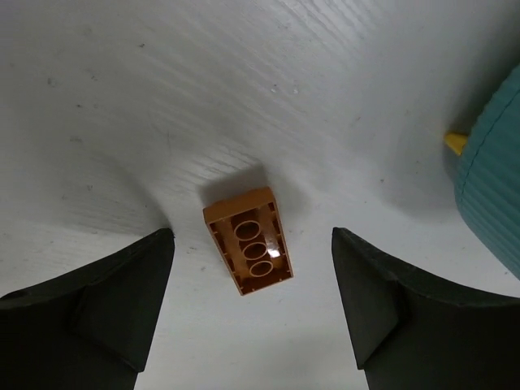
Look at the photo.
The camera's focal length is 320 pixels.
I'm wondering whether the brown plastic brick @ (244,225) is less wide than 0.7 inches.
no
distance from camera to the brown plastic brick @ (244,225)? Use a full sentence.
The depth of the brown plastic brick @ (244,225) is 15.1 centimeters.
